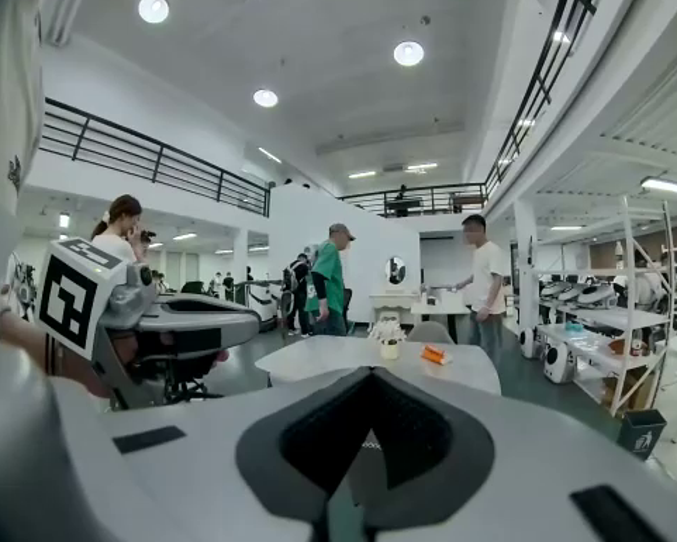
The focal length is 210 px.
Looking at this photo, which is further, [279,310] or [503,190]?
[279,310]

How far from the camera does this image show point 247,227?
514.2cm

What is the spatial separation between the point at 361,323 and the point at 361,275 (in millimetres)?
1072

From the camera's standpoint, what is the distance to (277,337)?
4101 millimetres

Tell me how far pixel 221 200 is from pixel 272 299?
2610mm

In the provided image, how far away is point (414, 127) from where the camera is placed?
5610 mm

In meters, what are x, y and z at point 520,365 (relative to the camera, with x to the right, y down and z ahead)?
(2.233, 1.237, 1.954)

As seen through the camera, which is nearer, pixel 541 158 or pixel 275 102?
pixel 541 158

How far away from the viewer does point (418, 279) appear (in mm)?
4094

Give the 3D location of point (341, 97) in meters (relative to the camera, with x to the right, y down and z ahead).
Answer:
(-0.089, -4.559, 4.682)

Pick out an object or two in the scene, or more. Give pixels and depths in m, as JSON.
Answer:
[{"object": "white table", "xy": [353, 358], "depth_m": 1.120}]

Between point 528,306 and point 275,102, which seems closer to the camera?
point 528,306

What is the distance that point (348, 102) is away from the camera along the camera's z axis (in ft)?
15.827

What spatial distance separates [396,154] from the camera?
7.002 meters

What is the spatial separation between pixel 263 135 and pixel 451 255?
6751mm

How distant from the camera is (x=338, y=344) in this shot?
1382 millimetres

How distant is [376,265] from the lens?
14.564 ft

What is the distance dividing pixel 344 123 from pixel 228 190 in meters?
3.875
